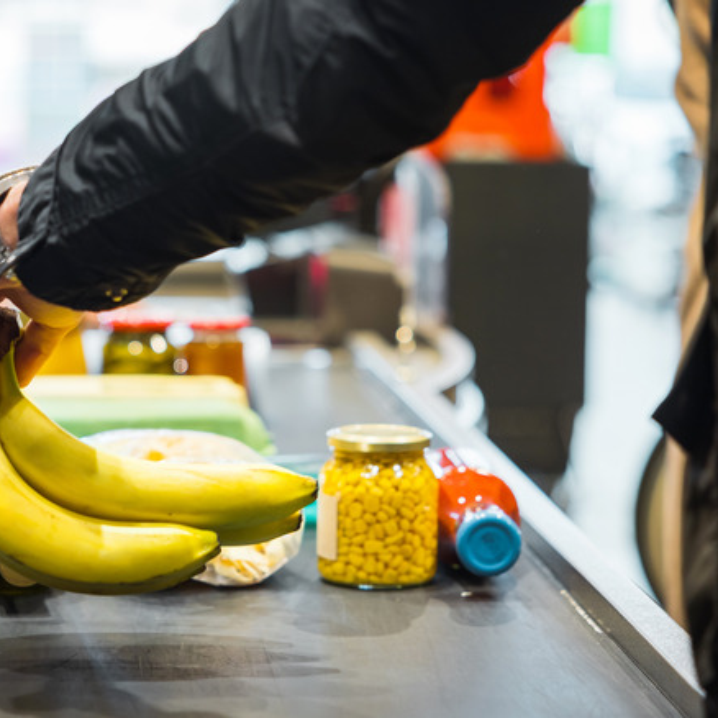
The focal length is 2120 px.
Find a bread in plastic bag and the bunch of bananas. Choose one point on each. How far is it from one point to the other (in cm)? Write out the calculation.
Bread in plastic bag: pixel (207, 451), depth ~ 140.3 cm
Bunch of bananas: pixel (90, 499), depth ~ 121.3 cm
Difference in the image plane ~ 7.4 cm
Depth difference = 140.3 - 121.3 = 19.0 cm
Distance = sqrt(difference in the image plane**2 + depth difference**2) = sqrt(7.4**2 + 19.0**2) = 20.4 cm
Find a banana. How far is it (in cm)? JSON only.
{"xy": [138, 476], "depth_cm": 122.0}
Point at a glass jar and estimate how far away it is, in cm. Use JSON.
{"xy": [377, 508], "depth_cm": 129.4}
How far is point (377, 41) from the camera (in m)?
1.03
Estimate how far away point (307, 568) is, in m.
1.37
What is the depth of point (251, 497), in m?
1.21
